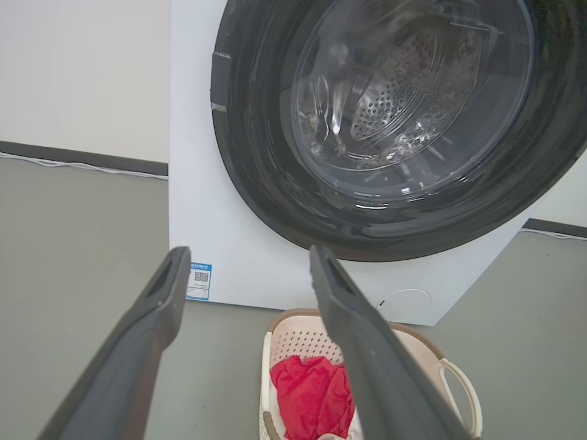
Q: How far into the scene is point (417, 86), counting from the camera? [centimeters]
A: 48
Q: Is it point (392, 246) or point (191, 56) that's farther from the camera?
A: point (392, 246)
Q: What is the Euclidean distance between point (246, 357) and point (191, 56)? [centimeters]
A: 52
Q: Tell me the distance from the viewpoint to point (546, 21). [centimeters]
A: 41
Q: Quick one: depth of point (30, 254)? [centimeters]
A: 63
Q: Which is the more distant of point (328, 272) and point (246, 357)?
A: point (246, 357)
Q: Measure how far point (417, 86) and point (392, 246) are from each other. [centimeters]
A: 25
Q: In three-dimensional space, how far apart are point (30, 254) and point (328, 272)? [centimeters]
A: 83
